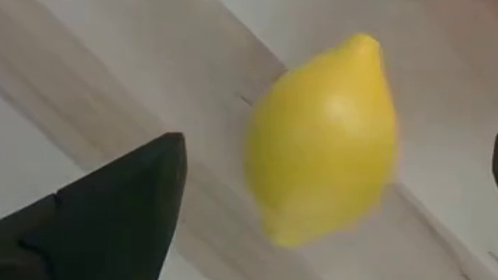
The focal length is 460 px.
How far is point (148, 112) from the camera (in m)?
0.158
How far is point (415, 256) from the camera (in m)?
0.159
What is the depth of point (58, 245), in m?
0.061
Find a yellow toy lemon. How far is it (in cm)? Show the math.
Pixel: (322, 127)
Edge pixels: (296, 68), (354, 221)
Apparent span = √((354 - 296)² + (221 - 68)²) = 164 px
Physical span ≈ 4.6 cm
Distance = focal length × physical span / apparent span = 460 × 4.6 / 164 = 12.9 cm
